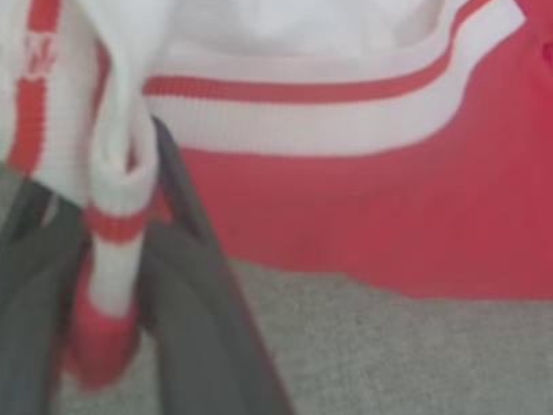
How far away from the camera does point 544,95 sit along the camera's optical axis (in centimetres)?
20.1

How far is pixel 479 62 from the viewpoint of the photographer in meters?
0.187

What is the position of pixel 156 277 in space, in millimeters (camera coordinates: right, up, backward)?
(-14, -8, -78)

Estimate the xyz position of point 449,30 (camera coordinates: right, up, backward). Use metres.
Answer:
(0.040, 0.042, -0.160)

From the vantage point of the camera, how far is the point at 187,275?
7.7 centimetres

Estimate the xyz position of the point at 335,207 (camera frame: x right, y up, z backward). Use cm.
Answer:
(1.3, 0.0, -16.1)

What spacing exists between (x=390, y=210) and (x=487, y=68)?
5.3 cm

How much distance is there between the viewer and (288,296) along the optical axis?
0.547 feet

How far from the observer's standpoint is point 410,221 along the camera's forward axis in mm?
173

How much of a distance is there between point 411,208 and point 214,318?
107 mm

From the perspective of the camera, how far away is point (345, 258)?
0.556 ft

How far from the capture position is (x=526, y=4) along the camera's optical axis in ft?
0.673

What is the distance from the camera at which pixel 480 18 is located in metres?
0.173

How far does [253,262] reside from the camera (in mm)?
161

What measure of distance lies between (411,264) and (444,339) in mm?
24
